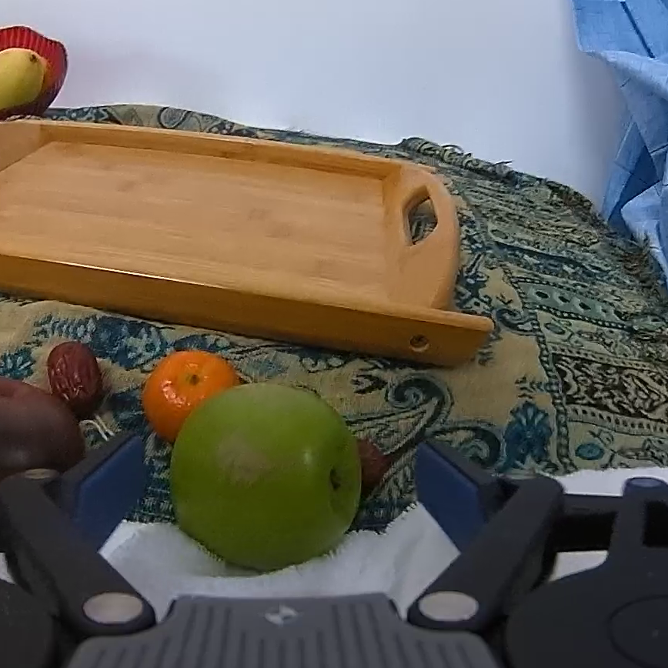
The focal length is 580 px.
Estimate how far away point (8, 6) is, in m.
0.739
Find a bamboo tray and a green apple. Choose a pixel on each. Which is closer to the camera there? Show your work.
Bamboo tray: pixel (275, 239), depth: about 33.9 cm
Green apple: pixel (262, 462), depth: about 15.1 cm
Depths: 15.1 < 33.9
Closer: green apple
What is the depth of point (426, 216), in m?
0.419
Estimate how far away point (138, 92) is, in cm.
78.6
